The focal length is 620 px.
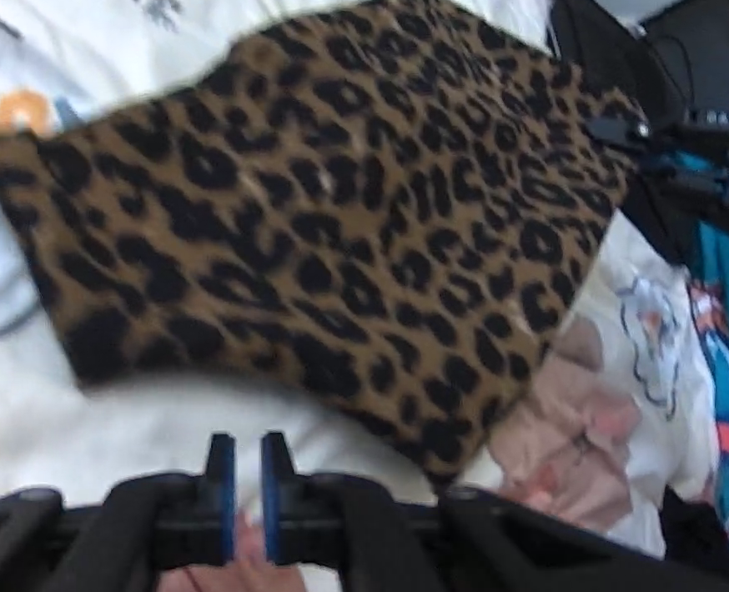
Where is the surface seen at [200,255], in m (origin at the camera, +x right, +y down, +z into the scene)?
(-0.057, -0.014, 0.209)

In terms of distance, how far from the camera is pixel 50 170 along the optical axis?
18.0cm

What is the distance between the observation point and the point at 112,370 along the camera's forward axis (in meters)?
0.18

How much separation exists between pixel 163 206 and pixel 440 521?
0.512 feet

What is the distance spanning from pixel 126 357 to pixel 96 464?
3.5cm

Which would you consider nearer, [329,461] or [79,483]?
[79,483]

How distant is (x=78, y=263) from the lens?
177mm

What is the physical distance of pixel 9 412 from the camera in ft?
0.50

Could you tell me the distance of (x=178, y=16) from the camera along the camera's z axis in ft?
0.81

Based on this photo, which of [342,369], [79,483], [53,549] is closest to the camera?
[53,549]

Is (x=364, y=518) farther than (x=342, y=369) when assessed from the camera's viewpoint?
No

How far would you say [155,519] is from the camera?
0.09 metres

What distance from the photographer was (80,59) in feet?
0.67

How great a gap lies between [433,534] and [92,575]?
0.05m

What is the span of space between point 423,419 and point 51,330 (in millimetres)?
149

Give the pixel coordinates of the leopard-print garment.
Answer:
(319, 232)

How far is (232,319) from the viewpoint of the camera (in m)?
0.20

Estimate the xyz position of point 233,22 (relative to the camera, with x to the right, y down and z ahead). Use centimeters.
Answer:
(-5.8, -13.1, 27.1)
